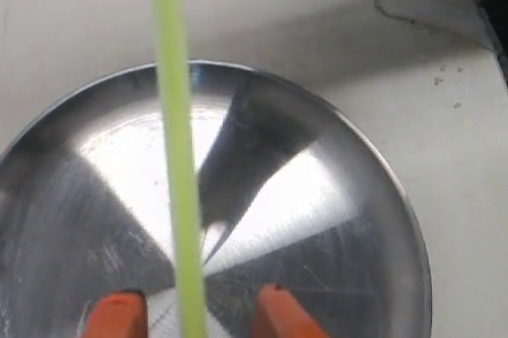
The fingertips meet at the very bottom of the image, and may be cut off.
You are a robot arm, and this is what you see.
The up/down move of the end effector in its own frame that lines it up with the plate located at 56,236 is 7.9 centimeters down.
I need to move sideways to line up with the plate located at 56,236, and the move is 8.2 centimeters to the left.
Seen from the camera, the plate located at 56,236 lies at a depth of 33.4 centimeters.
